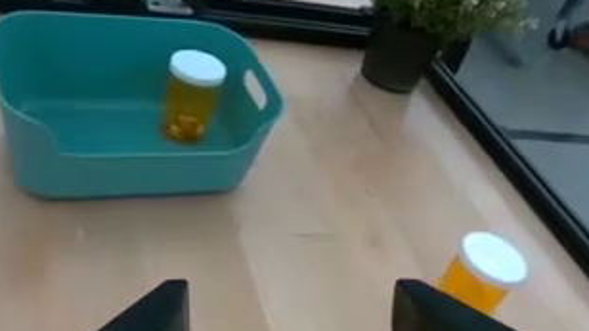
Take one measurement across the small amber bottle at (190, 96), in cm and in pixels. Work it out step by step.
Real size ≈ 4.1 cm
Edge pixels: (166, 93), (217, 100)
Size in pixels = sqrt((217 - 166)^2 + (100 - 93)^2) = 51 px
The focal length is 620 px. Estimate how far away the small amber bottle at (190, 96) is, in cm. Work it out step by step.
Distance from the camera = focal length * real size / size in pixels = 620 * 4.1 / 51 = 49.8 cm
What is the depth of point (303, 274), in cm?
44.4
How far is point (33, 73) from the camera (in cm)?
49.2
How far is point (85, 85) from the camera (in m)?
0.52
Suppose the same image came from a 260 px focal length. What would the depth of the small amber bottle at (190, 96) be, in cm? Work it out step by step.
Distance from the camera = focal length * real size / size in pixels = 260 * 4.1 / 51 = 20.9 cm
